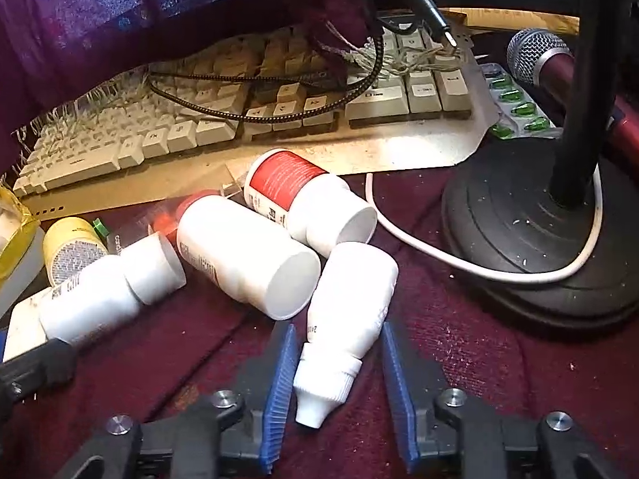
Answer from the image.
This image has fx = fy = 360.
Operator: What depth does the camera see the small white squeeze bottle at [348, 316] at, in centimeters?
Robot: about 11.5 cm
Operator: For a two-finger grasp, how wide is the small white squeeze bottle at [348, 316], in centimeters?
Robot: about 2.3 cm
